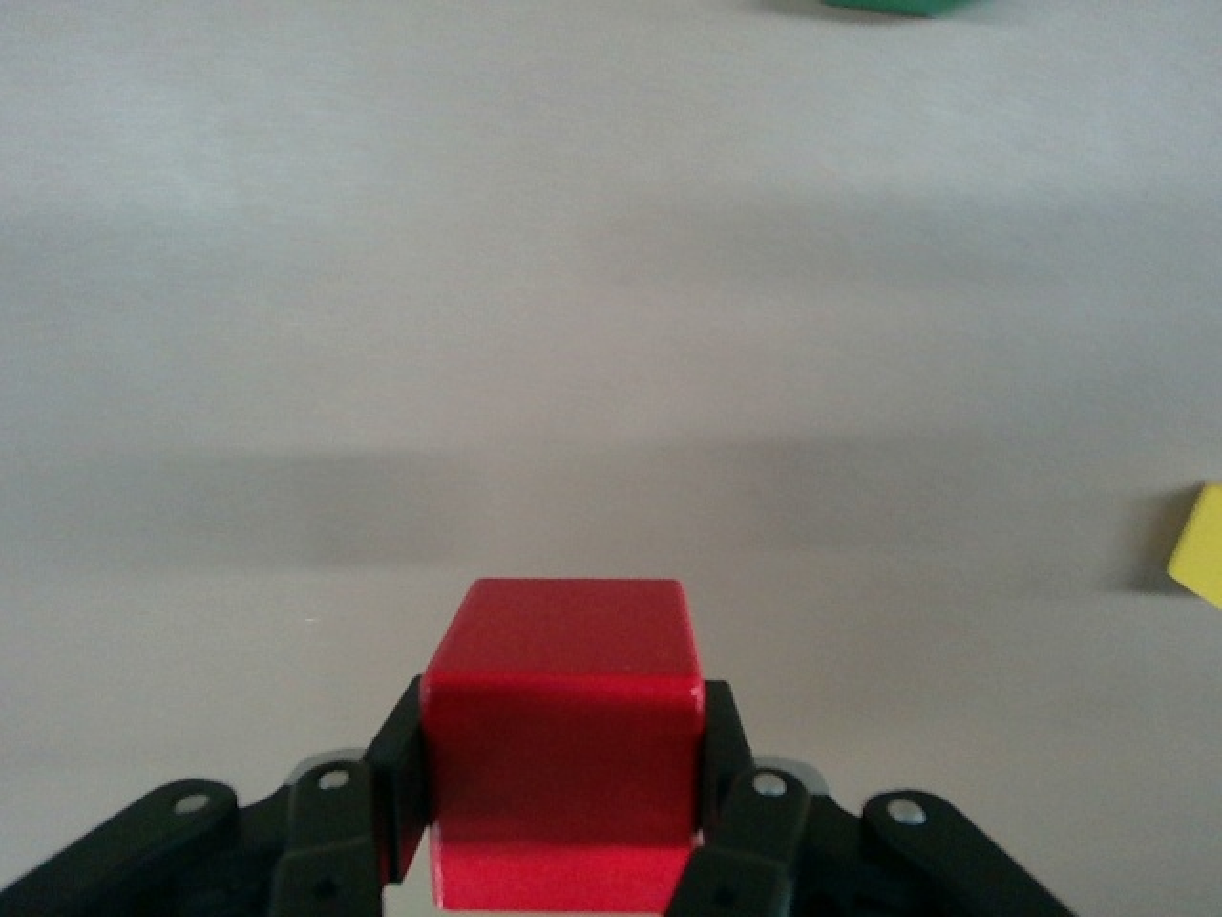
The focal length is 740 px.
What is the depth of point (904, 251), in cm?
29.7
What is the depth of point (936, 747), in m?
0.388
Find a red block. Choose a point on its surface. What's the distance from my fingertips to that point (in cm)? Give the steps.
Where the fingertips would meet: at (569, 746), depth ~ 16.4 cm
Red block: at (558, 734), depth ~ 12.7 cm
Ahead = object depth - fingertip depth = 12.7 - 16.4 = -3.7 cm
Right of the fingertips ~ 0.0 cm
Down from the fingertips ~ -1.6 cm
Total distance = sqrt(ahead**2 + right**2 + down**2) = sqrt((-3.7)**2 + 0.0**2 + (-1.6)**2) = 4.0 cm
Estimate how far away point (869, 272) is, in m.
0.299
